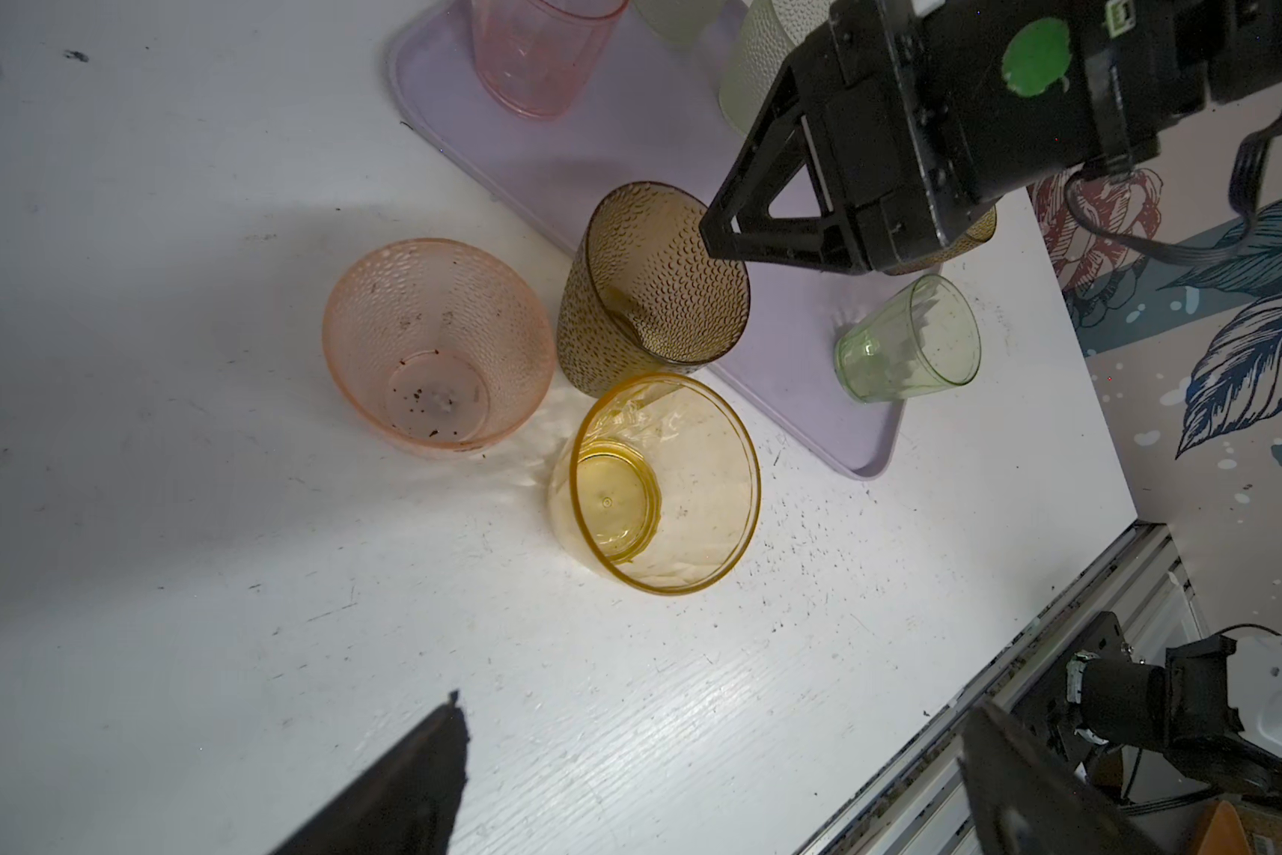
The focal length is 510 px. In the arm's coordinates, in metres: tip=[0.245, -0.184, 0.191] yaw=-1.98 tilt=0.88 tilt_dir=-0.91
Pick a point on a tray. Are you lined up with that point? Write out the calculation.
Tray: pixel (643, 126)
Going straight down, the gripper lands at: (518, 646)
Offset right in the image ≈ 0.048 m
Offset up in the image ≈ 0.305 m
Image right, in the arm's axes = (cos(yaw), sin(yaw)) = (cos(-1.98), sin(-1.98)) = (-0.398, -0.917)
Image up, in the arm's axes = (-sin(yaw), cos(yaw)) = (0.917, -0.398)
Move = offset right × image right + offset up × image up = 0.048 × (-0.398, -0.917) + 0.305 × (0.917, -0.398) = (0.261, -0.165) m
Goal = tip + move = (0.245, -0.184) + (0.261, -0.165) = (0.506, -0.349) m
Length of the move = √(0.261² + (-0.165)²) = 0.309 m
Lined up (within 0.02 m)? 0.309 ≥ 0.02, so no
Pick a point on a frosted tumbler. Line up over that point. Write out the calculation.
Frosted tumbler: pixel (913, 350)
Going straight down, the gripper lands at: (518, 646)
Offset right in the image ≈ 0.206 m
Offset up in the image ≈ 0.160 m
Image right, in the arm's axes = (cos(yaw), sin(yaw)) = (cos(-1.98), sin(-1.98)) = (-0.398, -0.917)
Image up, in the arm's axes = (-sin(yaw), cos(yaw)) = (0.917, -0.398)
Move = offset right × image right + offset up × image up = 0.206 × (-0.398, -0.917) + 0.160 × (0.917, -0.398) = (0.065, -0.253) m
Goal = tip + move = (0.245, -0.184) + (0.065, -0.253) = (0.310, -0.437) m
Length of the move = √(0.065² + (-0.253)²) = 0.261 m
Lined up to begin with (within 0.02 m)? 0.261 ≥ 0.02, so no
